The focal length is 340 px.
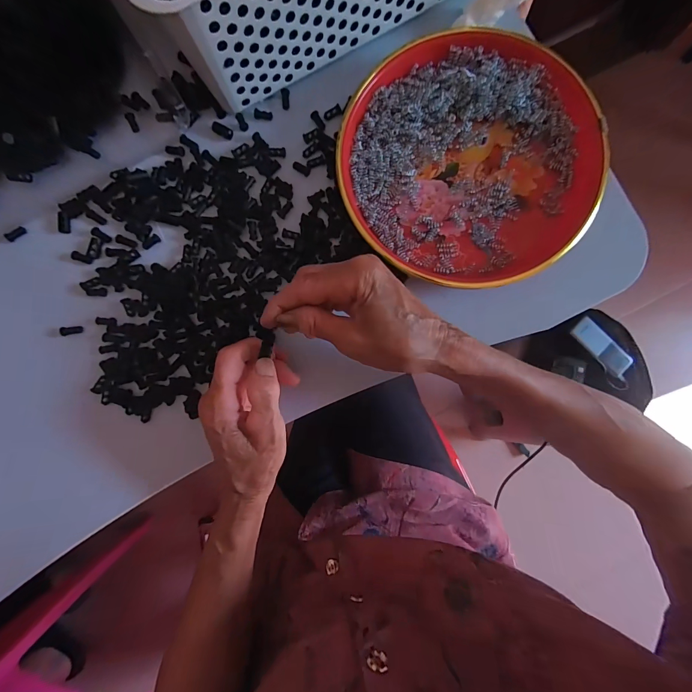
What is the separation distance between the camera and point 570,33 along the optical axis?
1.143 m

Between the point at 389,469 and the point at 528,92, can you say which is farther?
the point at 389,469

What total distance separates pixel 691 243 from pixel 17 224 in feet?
6.393

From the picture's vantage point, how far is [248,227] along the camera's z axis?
1.014 feet

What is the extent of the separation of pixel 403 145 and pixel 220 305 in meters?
0.217

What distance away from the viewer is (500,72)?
0.294 m

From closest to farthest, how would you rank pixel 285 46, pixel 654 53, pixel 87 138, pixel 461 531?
pixel 285 46 < pixel 87 138 < pixel 461 531 < pixel 654 53

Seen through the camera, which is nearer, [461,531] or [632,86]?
[461,531]

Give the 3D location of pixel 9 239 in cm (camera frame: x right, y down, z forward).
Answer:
(-30.6, -9.7, 30.6)

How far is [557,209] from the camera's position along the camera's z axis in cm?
29.5

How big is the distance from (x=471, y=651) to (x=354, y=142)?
0.383 meters

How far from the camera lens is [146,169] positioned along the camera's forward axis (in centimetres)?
31.3

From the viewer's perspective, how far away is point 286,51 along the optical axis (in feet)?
0.916

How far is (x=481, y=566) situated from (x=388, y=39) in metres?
0.470

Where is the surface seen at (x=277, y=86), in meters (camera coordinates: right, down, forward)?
(-0.062, -0.236, 0.306)

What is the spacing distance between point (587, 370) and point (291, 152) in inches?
25.82

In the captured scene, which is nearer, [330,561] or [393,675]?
[393,675]

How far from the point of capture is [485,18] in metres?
0.302

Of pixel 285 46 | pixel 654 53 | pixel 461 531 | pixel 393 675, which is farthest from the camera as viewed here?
pixel 654 53

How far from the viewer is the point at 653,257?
4.766ft

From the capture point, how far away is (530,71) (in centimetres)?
29.0

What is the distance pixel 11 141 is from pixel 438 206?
1.257ft

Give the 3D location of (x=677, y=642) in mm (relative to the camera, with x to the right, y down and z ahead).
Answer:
(187, 167, 190)
